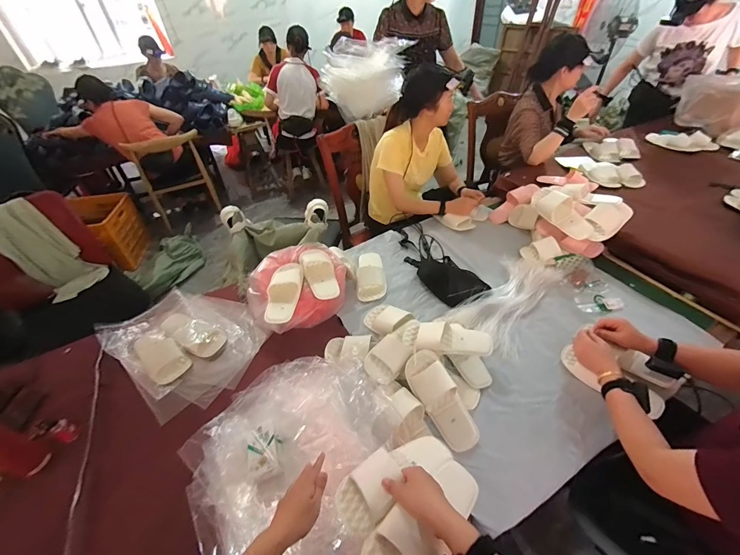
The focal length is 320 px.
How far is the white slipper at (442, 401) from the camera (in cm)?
79.2
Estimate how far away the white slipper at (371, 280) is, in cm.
116.4
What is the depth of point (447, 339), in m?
0.863
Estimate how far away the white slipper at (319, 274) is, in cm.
103.9
